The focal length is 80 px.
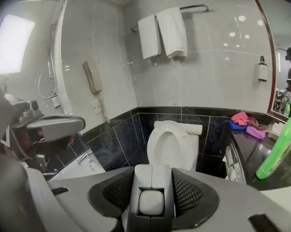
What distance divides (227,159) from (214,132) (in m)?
0.27

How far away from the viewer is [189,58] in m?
0.46

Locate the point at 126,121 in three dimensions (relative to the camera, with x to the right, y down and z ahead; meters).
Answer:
(-0.177, 0.047, 0.766)

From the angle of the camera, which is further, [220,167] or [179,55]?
[220,167]

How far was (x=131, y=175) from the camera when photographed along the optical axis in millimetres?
90

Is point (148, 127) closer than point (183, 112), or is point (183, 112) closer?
point (183, 112)

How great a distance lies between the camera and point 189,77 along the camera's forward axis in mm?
512

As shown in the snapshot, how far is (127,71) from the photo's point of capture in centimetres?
73.7

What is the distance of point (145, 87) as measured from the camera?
0.74 m

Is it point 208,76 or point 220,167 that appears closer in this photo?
point 208,76

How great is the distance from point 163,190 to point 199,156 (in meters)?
0.85

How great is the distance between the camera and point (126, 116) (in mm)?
764

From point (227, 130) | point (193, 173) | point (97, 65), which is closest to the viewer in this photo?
point (193, 173)

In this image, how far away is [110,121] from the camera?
0.63m

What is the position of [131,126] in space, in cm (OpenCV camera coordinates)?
(-14.1, 10.1, 82.3)

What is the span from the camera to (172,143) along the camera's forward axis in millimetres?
540

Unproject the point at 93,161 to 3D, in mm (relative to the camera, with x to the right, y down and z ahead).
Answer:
(-649, 550, 861)

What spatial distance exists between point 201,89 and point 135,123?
68.1cm

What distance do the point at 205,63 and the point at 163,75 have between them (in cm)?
31.3

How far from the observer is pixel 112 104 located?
63.6cm

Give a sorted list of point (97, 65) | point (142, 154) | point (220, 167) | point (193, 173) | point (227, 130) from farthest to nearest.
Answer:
point (142, 154) → point (220, 167) → point (97, 65) → point (227, 130) → point (193, 173)

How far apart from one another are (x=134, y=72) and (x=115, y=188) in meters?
0.84

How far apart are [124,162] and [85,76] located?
780mm
